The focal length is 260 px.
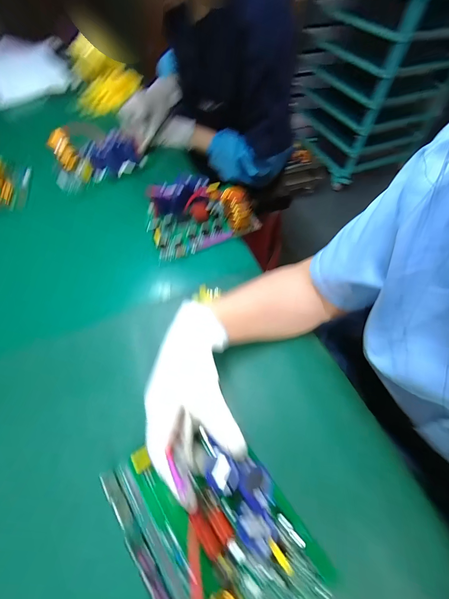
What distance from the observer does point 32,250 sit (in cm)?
51.8

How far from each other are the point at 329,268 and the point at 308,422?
0.197 meters

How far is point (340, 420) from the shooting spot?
1.085 feet

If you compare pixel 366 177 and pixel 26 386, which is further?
pixel 366 177

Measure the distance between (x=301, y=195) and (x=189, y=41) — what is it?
1.167 m

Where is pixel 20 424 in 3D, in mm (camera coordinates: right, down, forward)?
(-348, 212, 443)

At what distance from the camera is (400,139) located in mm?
1495

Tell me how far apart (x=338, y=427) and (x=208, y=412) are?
7.36 inches

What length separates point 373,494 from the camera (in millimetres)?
274

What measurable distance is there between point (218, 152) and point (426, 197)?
0.521 m

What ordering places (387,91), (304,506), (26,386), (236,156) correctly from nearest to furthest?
(304,506), (26,386), (236,156), (387,91)

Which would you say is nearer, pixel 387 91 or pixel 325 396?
pixel 325 396

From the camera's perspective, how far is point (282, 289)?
1.135ft

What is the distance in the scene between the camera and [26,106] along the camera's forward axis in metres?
0.794

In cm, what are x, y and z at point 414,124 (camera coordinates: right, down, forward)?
(107.3, -98.5, 146.4)

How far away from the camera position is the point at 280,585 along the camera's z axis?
0.753 ft

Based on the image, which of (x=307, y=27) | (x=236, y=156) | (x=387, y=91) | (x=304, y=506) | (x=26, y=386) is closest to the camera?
(x=304, y=506)

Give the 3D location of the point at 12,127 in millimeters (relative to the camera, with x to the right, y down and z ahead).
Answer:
(-659, -536, 809)

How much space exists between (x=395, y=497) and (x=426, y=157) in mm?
325

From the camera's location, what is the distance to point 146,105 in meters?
0.556

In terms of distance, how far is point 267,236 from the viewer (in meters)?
1.017

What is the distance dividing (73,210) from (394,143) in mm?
1753

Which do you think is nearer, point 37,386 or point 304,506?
point 304,506
